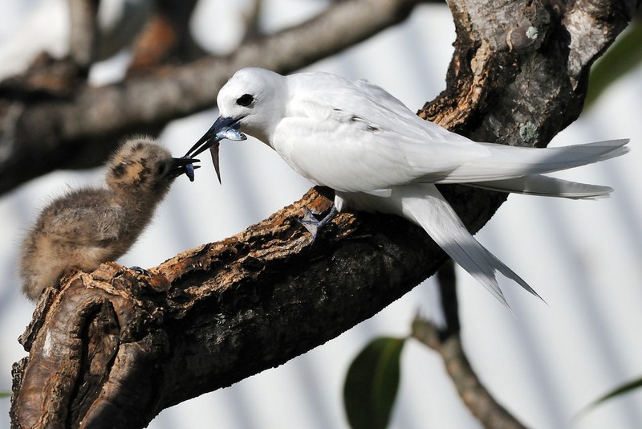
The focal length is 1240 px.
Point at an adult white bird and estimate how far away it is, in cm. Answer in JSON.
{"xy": [393, 154], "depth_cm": 77.2}
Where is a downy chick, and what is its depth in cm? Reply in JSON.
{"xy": [99, 216], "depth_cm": 84.0}
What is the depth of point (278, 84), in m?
0.851
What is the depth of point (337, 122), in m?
0.798
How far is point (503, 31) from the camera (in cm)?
79.7
